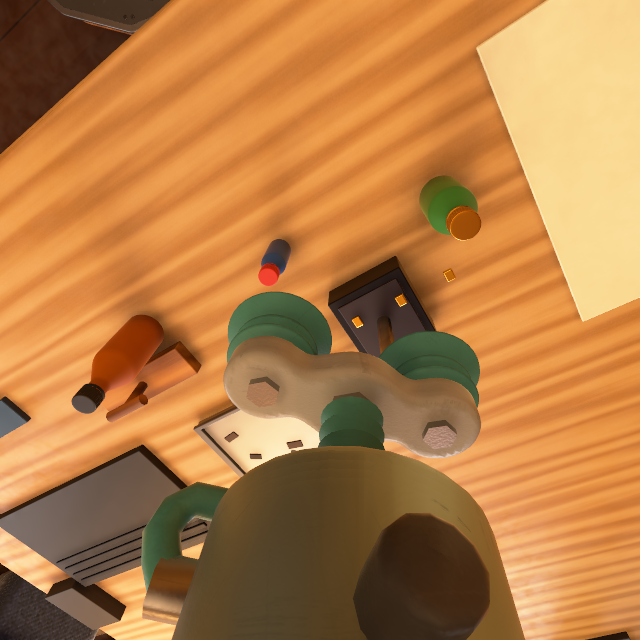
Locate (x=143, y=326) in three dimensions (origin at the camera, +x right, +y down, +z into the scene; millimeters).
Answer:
(-263, 10, 625)

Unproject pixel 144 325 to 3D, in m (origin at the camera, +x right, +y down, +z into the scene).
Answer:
(-0.263, 0.008, 0.628)

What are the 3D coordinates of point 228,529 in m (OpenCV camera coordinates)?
(-0.013, 0.031, 0.062)

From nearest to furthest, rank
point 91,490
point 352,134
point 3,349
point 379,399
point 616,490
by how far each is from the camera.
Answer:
point 379,399, point 352,134, point 3,349, point 616,490, point 91,490

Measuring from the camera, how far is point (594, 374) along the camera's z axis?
0.659 metres

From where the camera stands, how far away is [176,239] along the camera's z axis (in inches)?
23.31

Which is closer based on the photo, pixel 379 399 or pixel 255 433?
pixel 379 399

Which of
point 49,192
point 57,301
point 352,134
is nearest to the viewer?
point 352,134

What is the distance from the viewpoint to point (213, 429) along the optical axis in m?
0.745

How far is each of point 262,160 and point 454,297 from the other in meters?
0.327

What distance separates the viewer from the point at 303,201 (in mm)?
556

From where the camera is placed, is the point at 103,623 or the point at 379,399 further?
the point at 103,623

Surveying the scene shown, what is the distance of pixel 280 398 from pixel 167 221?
21.01 inches

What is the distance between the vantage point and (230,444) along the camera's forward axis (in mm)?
760

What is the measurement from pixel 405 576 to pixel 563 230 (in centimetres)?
61.5

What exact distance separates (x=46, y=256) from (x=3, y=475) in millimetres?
534

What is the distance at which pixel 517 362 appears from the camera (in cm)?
65.6

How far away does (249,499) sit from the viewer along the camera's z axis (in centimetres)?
6.4

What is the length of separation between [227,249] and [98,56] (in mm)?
943

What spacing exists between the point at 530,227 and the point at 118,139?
0.545 metres

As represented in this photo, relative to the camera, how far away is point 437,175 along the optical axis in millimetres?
531

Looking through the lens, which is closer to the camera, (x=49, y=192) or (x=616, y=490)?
(x=49, y=192)

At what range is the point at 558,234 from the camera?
1.816ft
